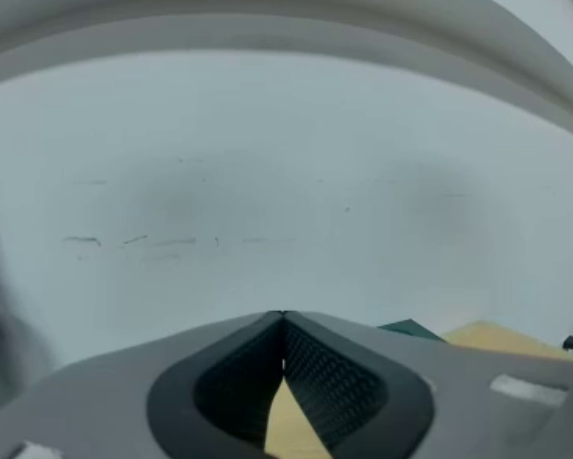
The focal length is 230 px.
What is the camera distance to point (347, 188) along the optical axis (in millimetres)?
406

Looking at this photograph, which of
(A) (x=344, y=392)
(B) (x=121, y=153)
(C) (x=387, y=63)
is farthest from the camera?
(C) (x=387, y=63)

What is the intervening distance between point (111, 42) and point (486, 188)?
2.947 feet

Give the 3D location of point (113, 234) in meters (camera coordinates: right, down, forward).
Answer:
(-0.287, 0.015, 0.341)

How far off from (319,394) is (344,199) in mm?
353

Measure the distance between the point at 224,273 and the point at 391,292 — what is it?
30.9 centimetres

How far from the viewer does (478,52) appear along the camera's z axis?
0.457 m

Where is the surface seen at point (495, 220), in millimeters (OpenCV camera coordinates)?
(526, -9, 477)

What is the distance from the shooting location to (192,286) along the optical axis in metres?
0.367

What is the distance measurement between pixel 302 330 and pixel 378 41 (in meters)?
0.586

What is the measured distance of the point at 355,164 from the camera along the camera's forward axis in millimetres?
407

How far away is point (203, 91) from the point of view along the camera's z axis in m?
0.356

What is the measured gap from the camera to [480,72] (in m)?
0.460

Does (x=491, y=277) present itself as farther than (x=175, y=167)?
Yes

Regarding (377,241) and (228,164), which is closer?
(228,164)

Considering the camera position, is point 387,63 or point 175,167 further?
point 387,63

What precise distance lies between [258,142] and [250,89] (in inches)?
4.02

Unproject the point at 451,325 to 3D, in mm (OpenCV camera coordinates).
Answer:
(374, 228, 460)

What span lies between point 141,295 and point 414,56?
0.746m

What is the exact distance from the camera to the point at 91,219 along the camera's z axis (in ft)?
1.091

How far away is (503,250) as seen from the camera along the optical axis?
1.596 ft

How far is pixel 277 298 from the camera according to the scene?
390mm

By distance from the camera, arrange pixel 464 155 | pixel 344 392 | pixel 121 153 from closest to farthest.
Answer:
pixel 344 392 → pixel 121 153 → pixel 464 155
